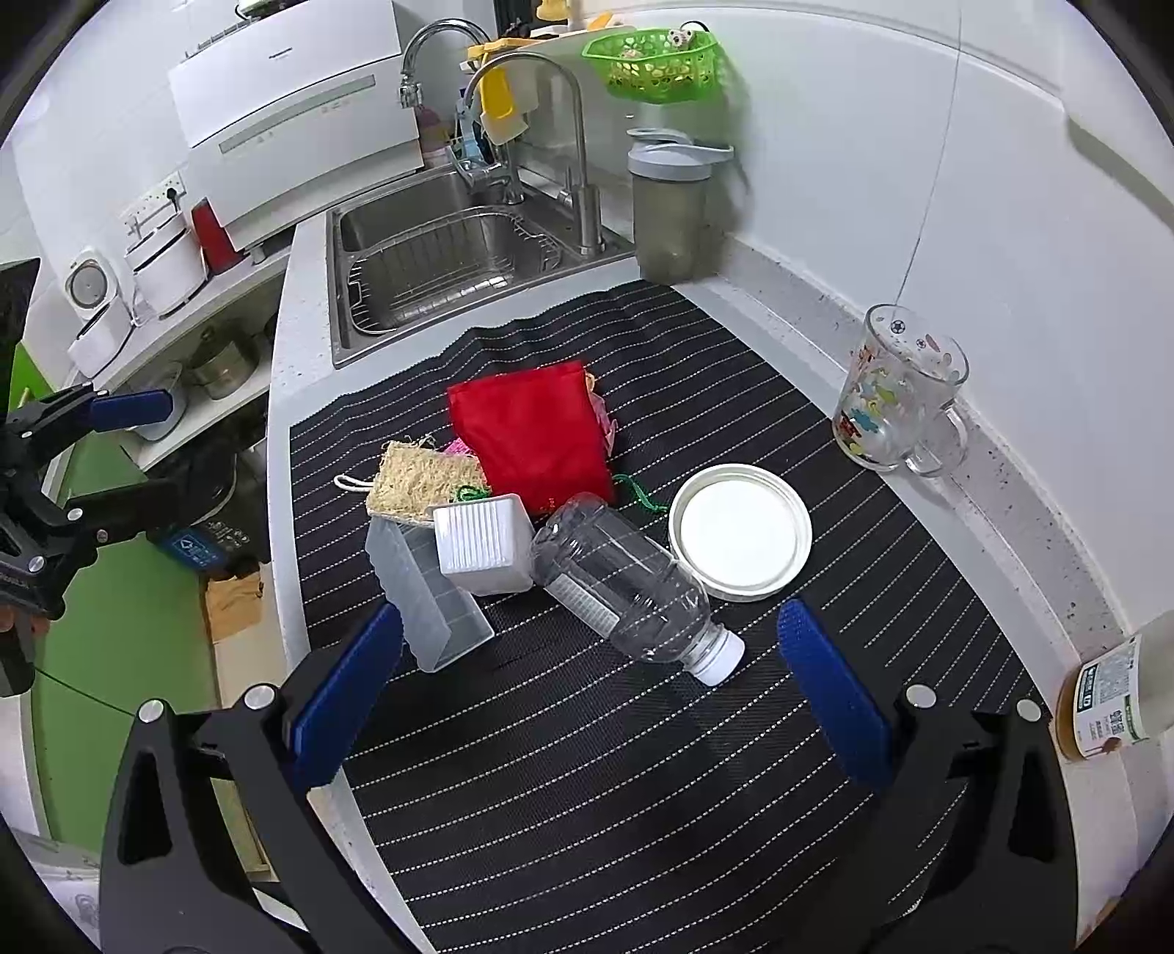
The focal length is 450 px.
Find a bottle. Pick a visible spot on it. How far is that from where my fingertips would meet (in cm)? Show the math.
Where the fingertips would meet: at (590, 598), depth: about 12.9 cm
Bottle: at (632, 584), depth: about 22.7 cm
Ahead = object depth - fingertip depth = 22.7 - 12.9 = 9.8 cm
Right of the fingertips: about 2.2 cm
Down from the fingertips: about 2.0 cm
Straight-line distance = sqrt(ahead^2 + right^2 + down^2) = sqrt(9.8^2 + 2.2^2 + 2.0^2) = 10.2 cm
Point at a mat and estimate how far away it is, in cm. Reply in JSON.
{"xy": [588, 793], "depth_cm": 20.4}
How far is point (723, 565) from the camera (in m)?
0.271
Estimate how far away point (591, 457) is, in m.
0.294
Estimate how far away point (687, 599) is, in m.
0.224
